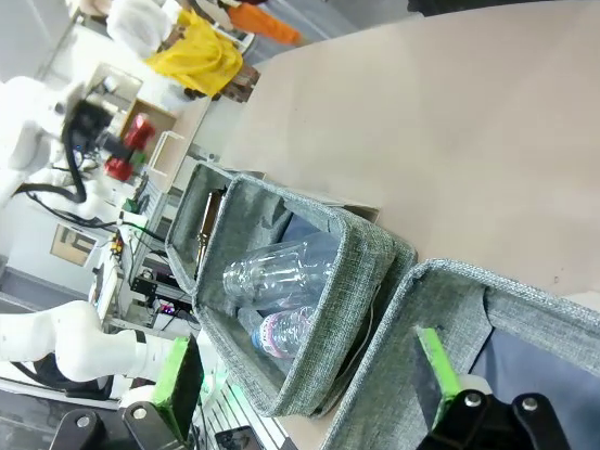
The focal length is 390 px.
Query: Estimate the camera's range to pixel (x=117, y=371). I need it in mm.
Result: 814 millimeters.
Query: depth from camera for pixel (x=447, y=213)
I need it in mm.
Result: 378 millimeters.
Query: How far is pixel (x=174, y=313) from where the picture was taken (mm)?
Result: 2458 millimeters.
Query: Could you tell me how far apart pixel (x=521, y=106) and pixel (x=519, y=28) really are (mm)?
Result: 115 millimeters.
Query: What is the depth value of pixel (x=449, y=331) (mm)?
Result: 305 millimeters.
